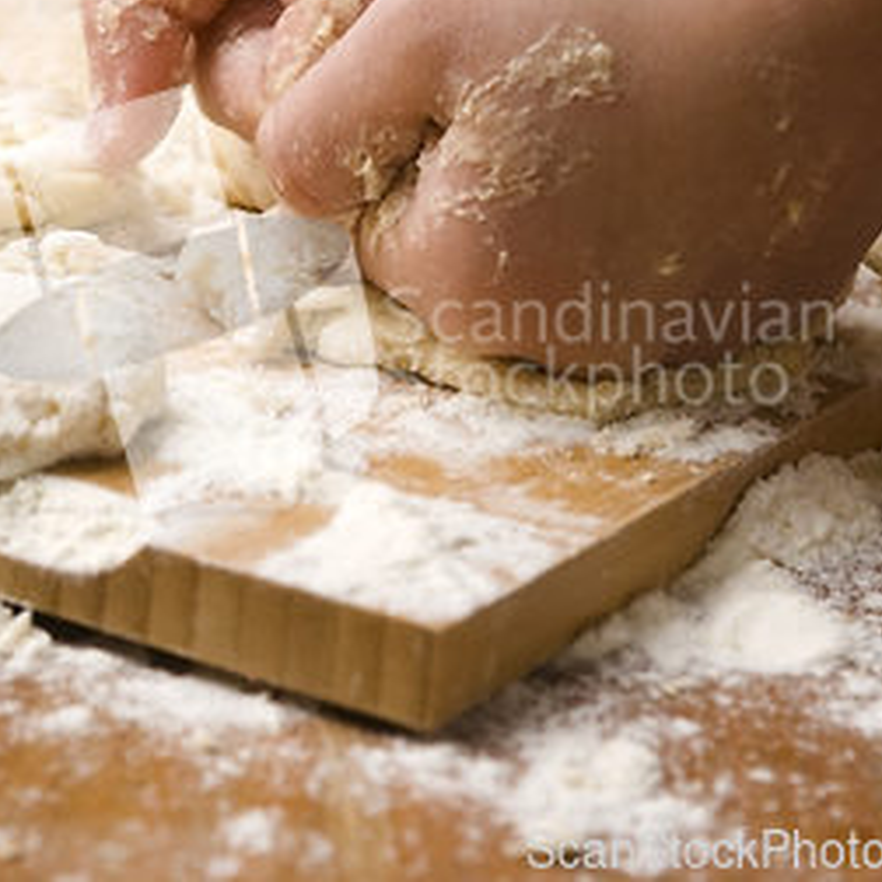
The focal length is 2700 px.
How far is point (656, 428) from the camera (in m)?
0.414
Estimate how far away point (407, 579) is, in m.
0.366
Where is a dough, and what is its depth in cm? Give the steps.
Pixel: (411, 344)
Edge pixels: (180, 274), (782, 393)
Apparent size = sqrt((782 - 180)^2 + (393 - 274)^2) = 614 px
True size ≈ 9.8 cm
Depth = focal length * true size / apparent size = 2700 * 9.8 / 614 = 43.1 cm
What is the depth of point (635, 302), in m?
0.406
